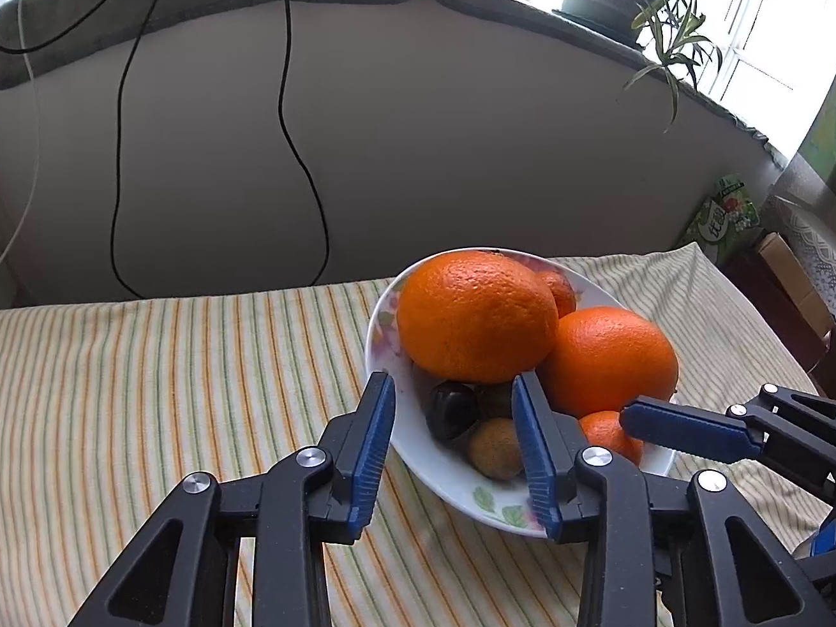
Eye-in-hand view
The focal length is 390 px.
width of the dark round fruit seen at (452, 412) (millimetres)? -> approximately 22 mm
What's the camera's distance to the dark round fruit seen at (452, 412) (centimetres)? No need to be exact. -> approximately 16 cm
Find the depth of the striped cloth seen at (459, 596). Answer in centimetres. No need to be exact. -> approximately 12 cm
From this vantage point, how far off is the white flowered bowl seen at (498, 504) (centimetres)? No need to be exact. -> approximately 14 cm
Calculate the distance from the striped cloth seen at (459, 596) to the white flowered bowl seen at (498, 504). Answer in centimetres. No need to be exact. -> approximately 5 cm
